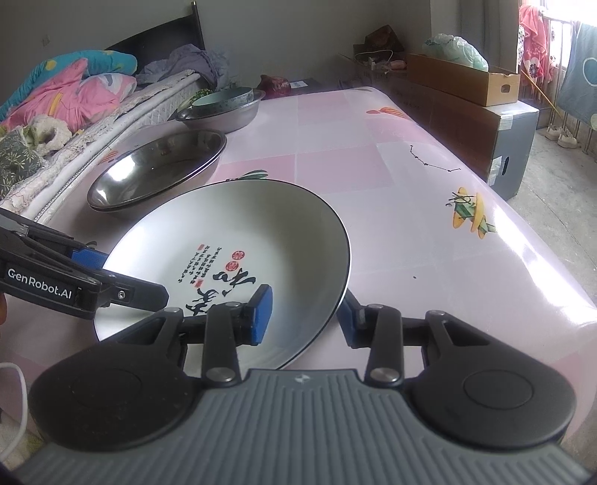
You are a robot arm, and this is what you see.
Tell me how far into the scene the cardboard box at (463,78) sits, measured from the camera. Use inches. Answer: Approximately 28.3 inches.
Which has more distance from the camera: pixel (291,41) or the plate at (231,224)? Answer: Pixel (291,41).
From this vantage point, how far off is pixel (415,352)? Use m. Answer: Approximately 0.130 metres.
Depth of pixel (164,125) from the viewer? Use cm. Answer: Approximately 57.2 centimetres.
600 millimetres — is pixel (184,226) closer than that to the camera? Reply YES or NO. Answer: YES.
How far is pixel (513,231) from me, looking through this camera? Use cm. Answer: Approximately 19.7 centimetres.
